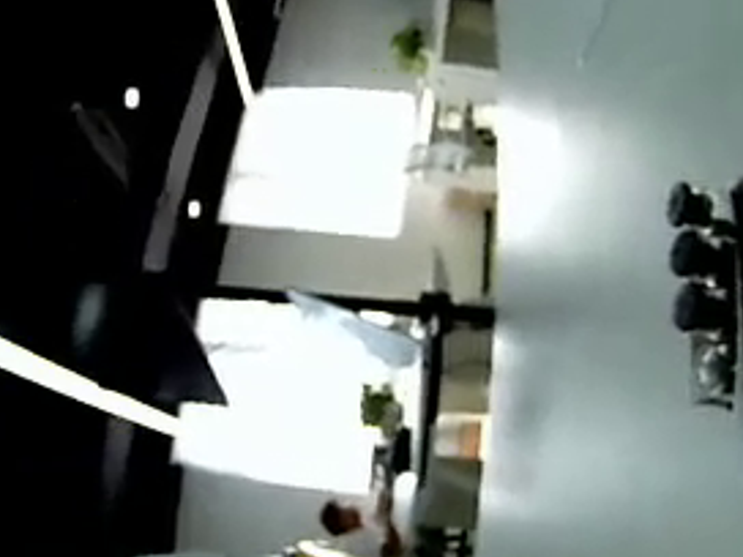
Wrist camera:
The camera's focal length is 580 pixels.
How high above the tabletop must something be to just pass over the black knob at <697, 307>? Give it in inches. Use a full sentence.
The top of the black knob at <697, 307> is 2.6 inches above the tabletop.
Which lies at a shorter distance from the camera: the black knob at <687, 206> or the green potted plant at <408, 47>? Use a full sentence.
Comparing the black knob at <687, 206> with the green potted plant at <408, 47>, the nearer to the camera is the black knob.
